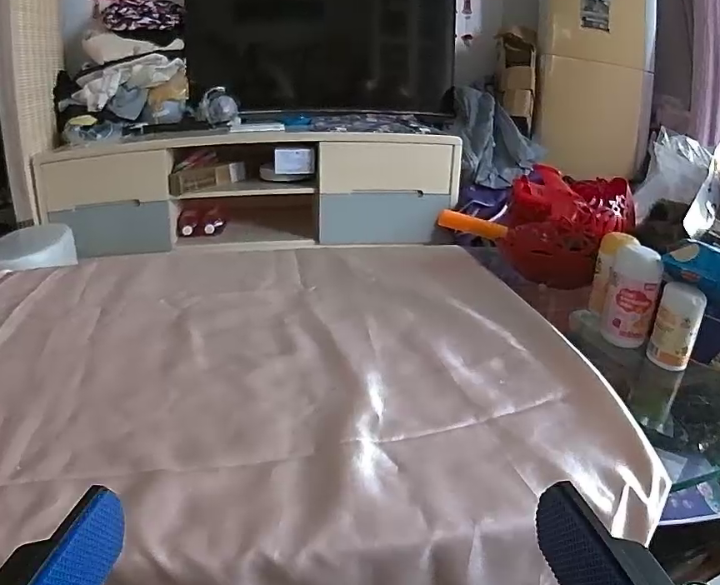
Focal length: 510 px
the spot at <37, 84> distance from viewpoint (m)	1.48
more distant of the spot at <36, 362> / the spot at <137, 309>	spot at <137, 309>
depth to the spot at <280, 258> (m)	0.70
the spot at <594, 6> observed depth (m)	1.63
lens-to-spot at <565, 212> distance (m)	0.64
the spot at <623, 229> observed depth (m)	0.58
